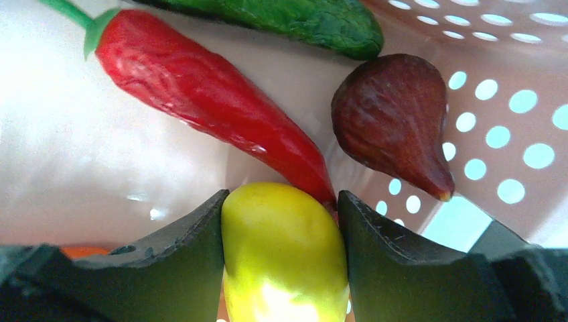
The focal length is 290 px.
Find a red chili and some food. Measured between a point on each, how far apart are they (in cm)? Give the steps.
Red chili: at (180, 77), depth ≈ 10.4 cm
Food: at (389, 102), depth ≈ 11.1 cm
Gap in the image plane ≈ 7.8 cm
Depth gap = 11.1 - 10.4 = 0.7 cm
Total distance = √(gap in the image plane² + depth gap²) = √(7.8² + 0.7²) = 7.8 cm
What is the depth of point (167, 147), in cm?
14.0
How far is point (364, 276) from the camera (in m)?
0.100
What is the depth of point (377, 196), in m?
0.164
